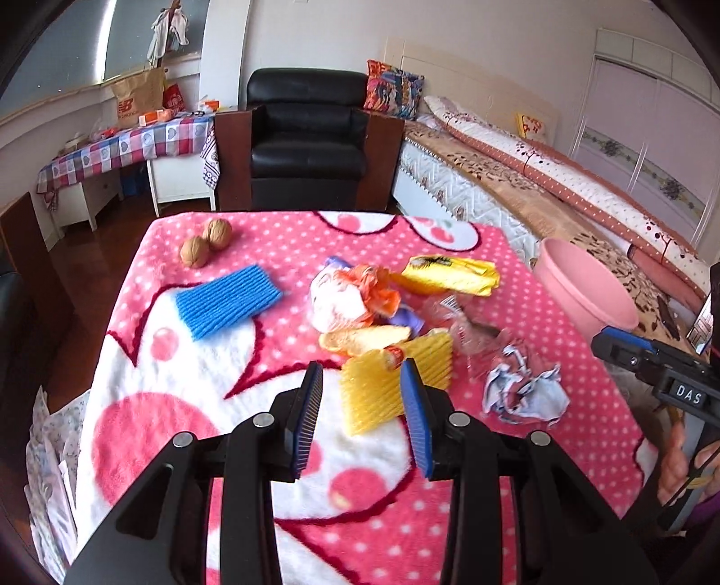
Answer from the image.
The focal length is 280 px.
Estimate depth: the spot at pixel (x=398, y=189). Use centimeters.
137.2 cm
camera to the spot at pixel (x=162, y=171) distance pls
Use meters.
1.046 m
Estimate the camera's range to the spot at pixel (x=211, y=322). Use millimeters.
195 mm
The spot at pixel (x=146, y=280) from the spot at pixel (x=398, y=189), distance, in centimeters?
134.6 cm
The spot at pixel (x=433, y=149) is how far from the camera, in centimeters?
100.1 cm
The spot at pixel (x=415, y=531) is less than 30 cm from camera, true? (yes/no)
yes
